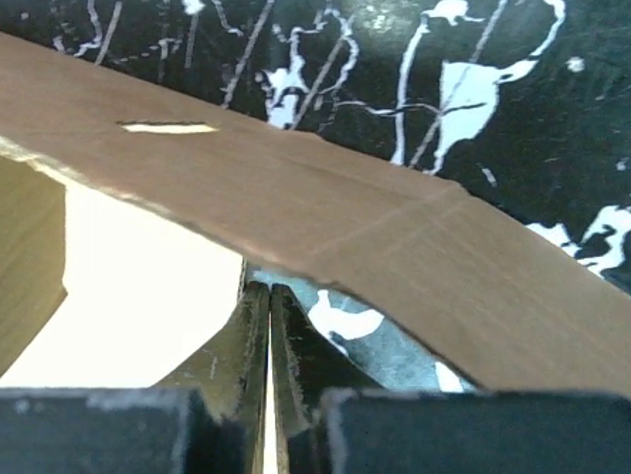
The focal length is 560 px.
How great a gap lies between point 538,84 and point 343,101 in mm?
46

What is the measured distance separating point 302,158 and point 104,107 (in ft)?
0.14

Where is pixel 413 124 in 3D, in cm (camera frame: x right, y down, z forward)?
(2.3, -2.7, 13.6)

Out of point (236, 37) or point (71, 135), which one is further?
point (236, 37)

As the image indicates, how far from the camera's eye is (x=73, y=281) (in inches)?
8.58

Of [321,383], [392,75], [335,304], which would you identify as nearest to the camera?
[321,383]

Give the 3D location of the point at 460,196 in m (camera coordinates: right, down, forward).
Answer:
(0.032, -0.009, 0.127)

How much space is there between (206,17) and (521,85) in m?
0.09

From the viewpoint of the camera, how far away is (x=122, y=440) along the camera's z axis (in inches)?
1.26

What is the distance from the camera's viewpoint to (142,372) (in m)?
0.22

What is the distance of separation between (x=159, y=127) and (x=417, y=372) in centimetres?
9.9

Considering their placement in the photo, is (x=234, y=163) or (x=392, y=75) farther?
(x=392, y=75)

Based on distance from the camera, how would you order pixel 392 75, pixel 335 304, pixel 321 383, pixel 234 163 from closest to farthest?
pixel 321 383 → pixel 234 163 → pixel 392 75 → pixel 335 304

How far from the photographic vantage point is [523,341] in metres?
0.08

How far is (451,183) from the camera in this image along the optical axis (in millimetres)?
134

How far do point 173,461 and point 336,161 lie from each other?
103 millimetres

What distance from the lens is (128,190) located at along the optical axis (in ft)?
0.24

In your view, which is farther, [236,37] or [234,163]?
[236,37]

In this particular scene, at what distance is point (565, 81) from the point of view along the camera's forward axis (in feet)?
0.39

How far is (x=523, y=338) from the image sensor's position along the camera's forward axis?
0.278ft

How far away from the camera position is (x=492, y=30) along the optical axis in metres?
0.12

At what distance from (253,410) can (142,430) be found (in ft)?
0.13

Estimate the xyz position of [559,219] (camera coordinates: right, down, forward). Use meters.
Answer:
(0.055, -0.004, 0.128)
